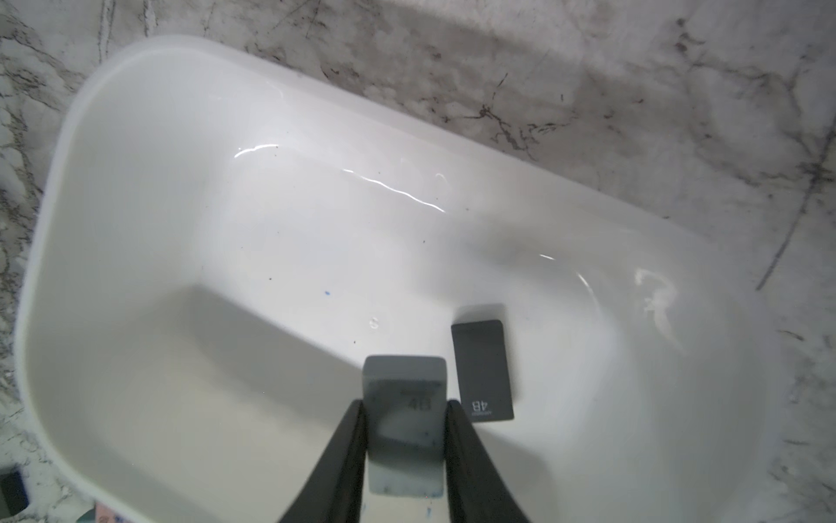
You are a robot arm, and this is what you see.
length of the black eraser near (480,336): 1.9 in
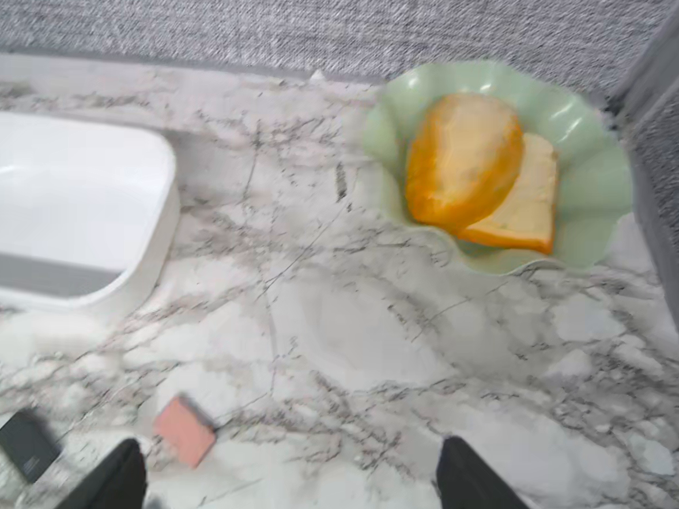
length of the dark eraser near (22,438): 1.8 in
